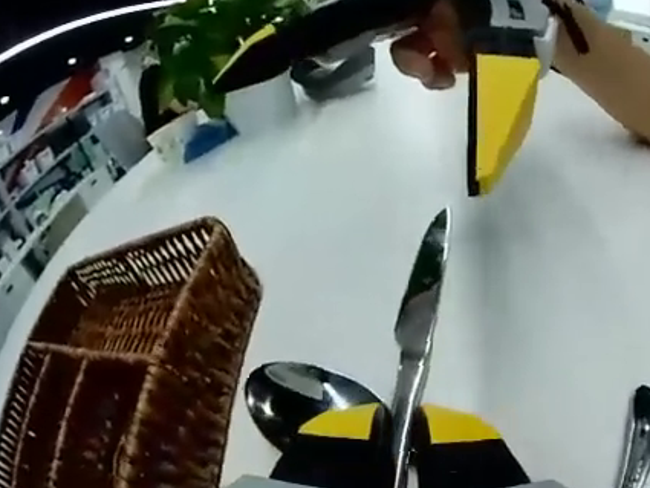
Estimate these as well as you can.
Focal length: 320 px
the steel knife at pixel (419,296) camera distance: 6 inches.
nearer the camera, the spoon at pixel (295,396) or the potted plant at pixel (224,28): The spoon.
distant one of the surface at (649,384), the white table at pixel (614,263): The white table at pixel (614,263).
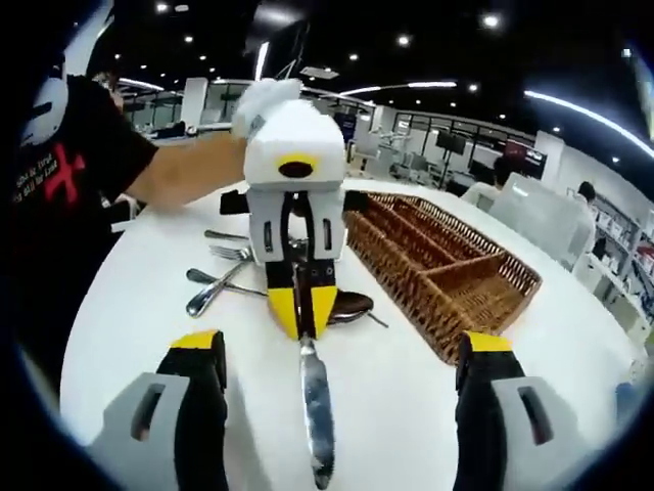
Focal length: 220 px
the fork at pixel (229,251) camera distance: 10 inches.
nearer the camera, the spoon at pixel (208,292) or the wicker cutlery tray at pixel (449,271): The spoon.
distant one of the surface at (294,246), the surface at (255,165): The surface at (294,246).
